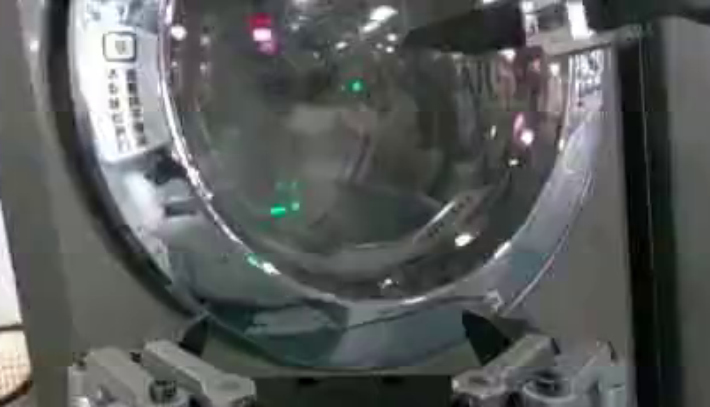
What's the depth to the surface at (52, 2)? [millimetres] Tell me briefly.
Depth: 435 millimeters.
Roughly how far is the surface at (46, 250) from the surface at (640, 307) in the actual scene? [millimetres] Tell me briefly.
Best guess: 733 millimeters.
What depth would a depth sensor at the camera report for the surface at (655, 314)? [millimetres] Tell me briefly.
Roughly 814 millimeters.
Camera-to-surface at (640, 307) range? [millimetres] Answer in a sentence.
It's roughly 816 millimeters from the lens.
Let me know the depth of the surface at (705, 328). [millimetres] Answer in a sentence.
I'd estimate 794 millimeters.
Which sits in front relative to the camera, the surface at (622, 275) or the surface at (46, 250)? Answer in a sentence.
That's the surface at (46, 250).
